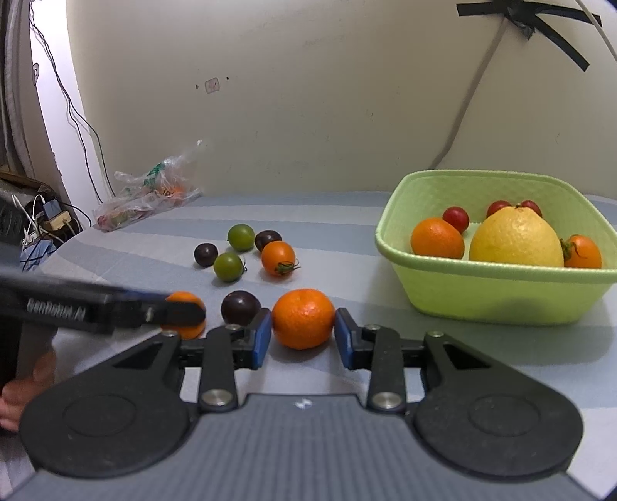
viewer distance to the surface at (543, 304):
11.2 centimeters.
closer: the surface at (213, 168) or the surface at (521, 287):
The surface at (521, 287).
the surface at (248, 259) depth (from camera):
28.2 centimeters.
depth margin the surface at (199, 62) over the surface at (160, 278):
13.0 centimeters.
